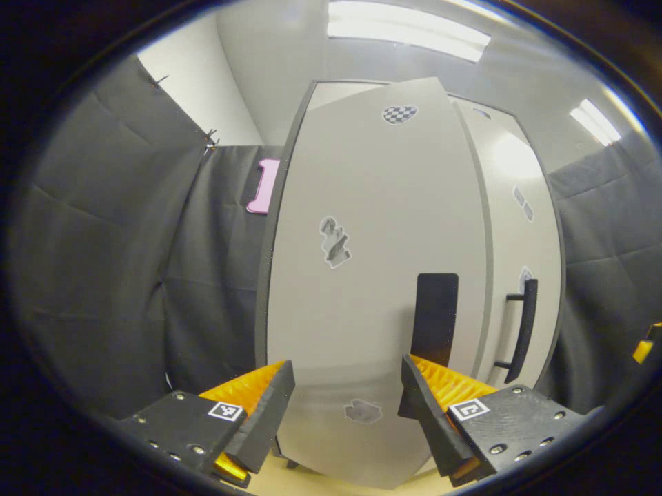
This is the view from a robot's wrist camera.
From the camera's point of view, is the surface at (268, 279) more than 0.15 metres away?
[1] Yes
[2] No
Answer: [1]
